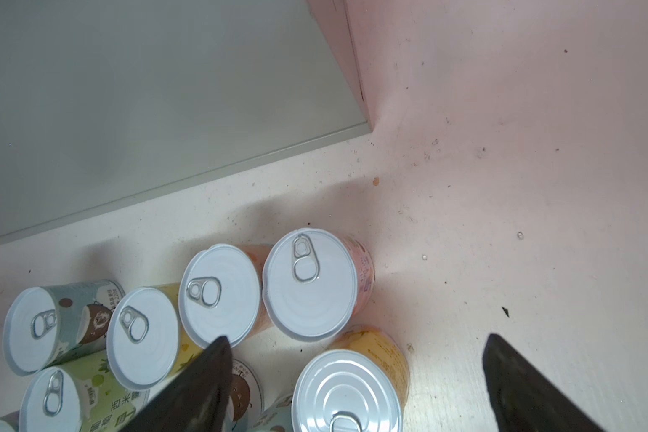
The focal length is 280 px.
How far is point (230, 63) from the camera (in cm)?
15.8
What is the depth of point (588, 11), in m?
0.242
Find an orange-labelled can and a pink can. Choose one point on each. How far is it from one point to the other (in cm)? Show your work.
Orange-labelled can: at (349, 393), depth ≈ 18.6 cm
Pink can: at (311, 283), depth ≈ 20.5 cm
Offset in the image plane ≈ 6.8 cm
Depth offset = 20.5 - 18.6 = 1.9 cm
Straight-line distance = √(offset in the image plane² + depth offset²) = √(6.8² + 1.9²) = 7.1 cm
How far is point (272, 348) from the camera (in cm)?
26.6
